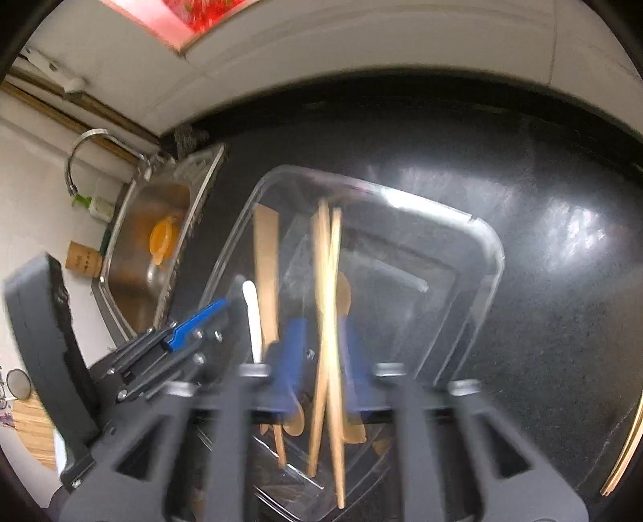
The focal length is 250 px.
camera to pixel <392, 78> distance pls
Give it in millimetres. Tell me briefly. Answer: I'd say 203 mm.
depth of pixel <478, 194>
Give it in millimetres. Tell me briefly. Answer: Pixel <478, 194> sits about 172 mm away.
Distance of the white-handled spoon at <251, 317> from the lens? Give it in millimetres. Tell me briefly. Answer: That's 212 mm.
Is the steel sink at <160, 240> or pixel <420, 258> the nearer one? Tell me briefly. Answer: That's pixel <420, 258>.
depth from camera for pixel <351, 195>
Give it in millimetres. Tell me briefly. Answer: I'd say 180 mm.
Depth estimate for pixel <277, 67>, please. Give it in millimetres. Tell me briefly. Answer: 239 mm, roughly.
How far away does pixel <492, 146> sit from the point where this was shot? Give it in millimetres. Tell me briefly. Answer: The camera is 172 mm from pixel <492, 146>.
